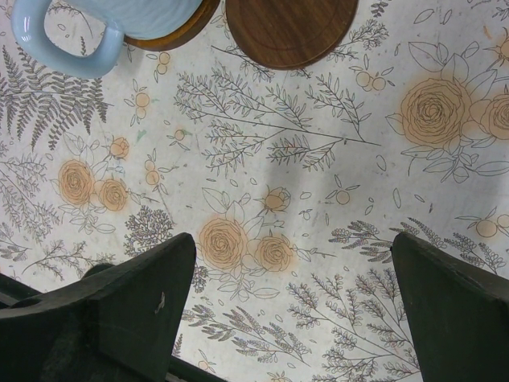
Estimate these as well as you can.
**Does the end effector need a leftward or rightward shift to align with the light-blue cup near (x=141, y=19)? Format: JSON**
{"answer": "left"}

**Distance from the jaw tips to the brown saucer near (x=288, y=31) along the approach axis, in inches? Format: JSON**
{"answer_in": 5.7}

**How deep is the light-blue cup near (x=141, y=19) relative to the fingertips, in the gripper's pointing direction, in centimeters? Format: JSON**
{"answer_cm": 14.3}

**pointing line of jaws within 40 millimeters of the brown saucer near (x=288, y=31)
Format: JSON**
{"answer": true}

